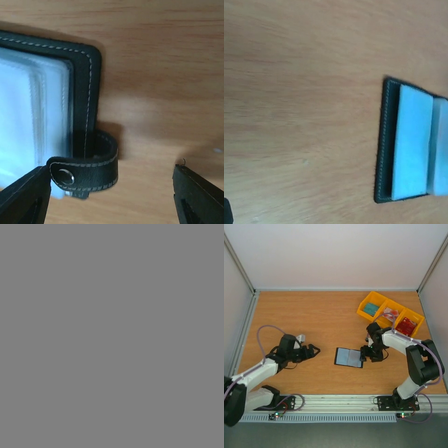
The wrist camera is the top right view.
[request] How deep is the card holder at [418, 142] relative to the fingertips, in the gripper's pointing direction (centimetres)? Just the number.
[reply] 14.5
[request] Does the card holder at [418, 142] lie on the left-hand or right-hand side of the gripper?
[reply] right
